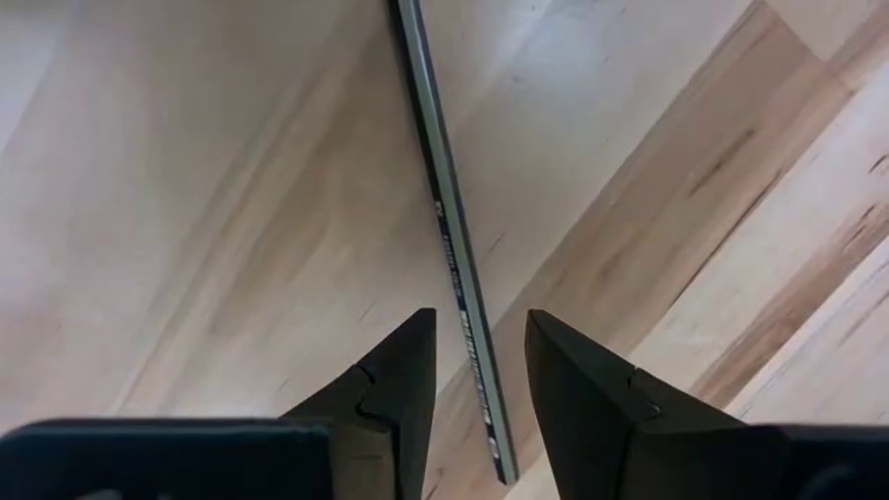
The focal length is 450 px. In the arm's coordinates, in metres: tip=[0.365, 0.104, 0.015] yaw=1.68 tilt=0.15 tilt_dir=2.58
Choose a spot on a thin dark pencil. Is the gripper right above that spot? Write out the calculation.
Thin dark pencil: at (447, 236)
Where the gripper would land: (473, 296)
Error right in the picture ≈ -0.008 m
Error up in the picture ≈ 0.019 m
Picture right, in the arm's axes = (cos(yaw), sin(yaw)) = (cos(1.68), sin(1.68)) = (-0.109, 0.994)
Picture up, in the arm's axes = (-sin(yaw), cos(yaw)) = (-0.994, -0.109)
Move = error right × picture right + error up × picture up = -0.008 × (-0.109, 0.994) + 0.019 × (-0.994, -0.109) = (-0.018, -0.010) m
Target = tip + move = (0.365, 0.104) + (-0.018, -0.010) = (0.347, 0.094) m
Length of the move = √((-0.018)² + (-0.010)²) = 0.021 m
Lined up (within 0.02 m)? 0.021 ≥ 0.02, so no
